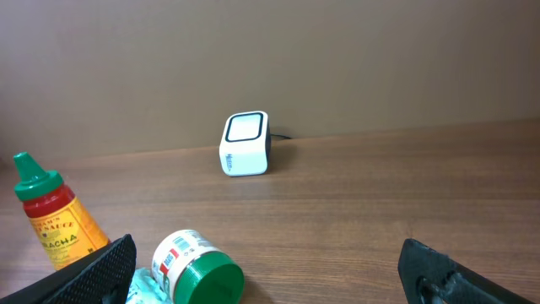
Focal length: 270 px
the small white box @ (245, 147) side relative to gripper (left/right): left
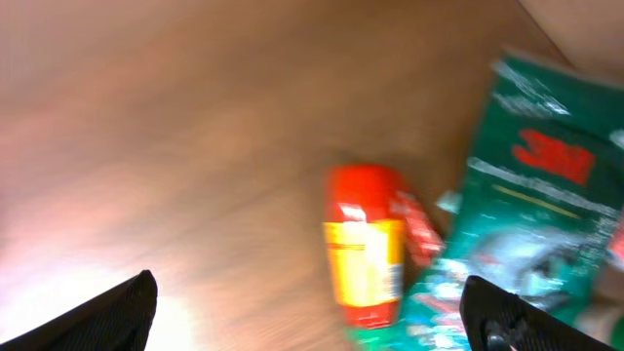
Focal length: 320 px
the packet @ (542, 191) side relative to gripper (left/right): right
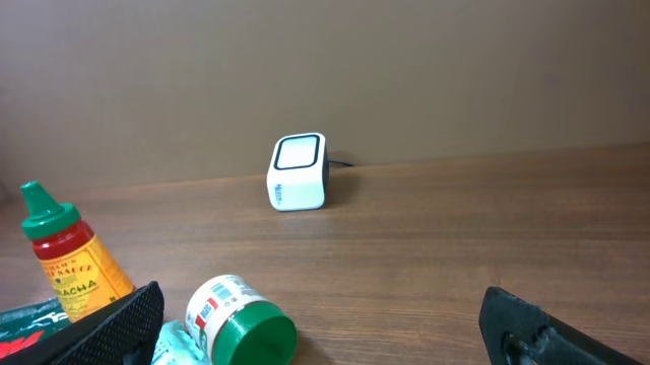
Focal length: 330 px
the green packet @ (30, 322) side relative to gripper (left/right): left
